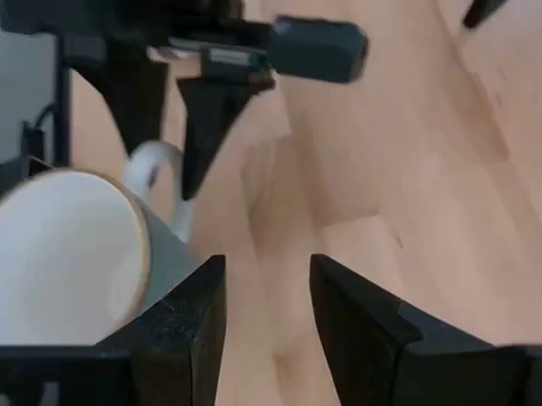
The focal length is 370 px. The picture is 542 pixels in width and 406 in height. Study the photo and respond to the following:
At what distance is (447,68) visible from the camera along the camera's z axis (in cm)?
29.4

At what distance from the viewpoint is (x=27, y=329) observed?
143 millimetres

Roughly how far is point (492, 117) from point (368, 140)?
0.087 meters

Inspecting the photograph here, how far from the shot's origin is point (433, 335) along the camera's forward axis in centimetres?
6.3

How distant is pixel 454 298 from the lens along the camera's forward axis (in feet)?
0.791

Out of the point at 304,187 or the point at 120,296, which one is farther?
the point at 304,187

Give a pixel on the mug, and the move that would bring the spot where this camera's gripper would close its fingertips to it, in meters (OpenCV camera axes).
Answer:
(61, 265), offset (-0.092, 0.008, 0.042)

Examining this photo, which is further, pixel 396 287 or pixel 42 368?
pixel 396 287

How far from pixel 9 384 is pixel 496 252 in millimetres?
273

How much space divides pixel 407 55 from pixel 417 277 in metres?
0.176

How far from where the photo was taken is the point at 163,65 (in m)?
0.210

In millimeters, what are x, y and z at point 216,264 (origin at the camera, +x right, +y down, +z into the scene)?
(-15, 16, 95)

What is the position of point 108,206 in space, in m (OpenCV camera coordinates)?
(-0.074, 0.002, 0.160)

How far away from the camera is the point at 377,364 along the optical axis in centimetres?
6.9

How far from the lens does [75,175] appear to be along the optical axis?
0.548ft

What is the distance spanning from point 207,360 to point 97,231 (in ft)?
0.355

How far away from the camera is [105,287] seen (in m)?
0.147

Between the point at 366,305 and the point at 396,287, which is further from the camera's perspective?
the point at 396,287
